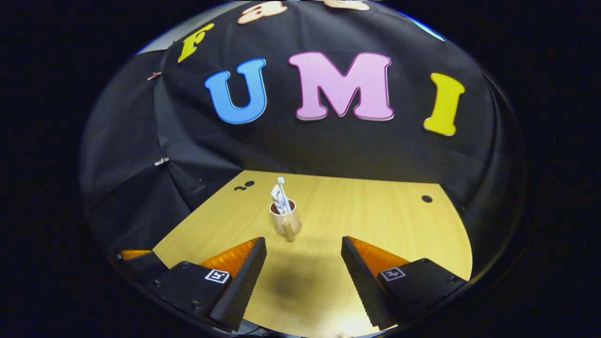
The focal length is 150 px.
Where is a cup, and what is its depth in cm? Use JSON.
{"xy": [287, 223], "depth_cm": 38.8}
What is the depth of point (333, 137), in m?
0.577
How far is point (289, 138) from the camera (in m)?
0.621
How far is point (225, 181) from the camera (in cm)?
87.3
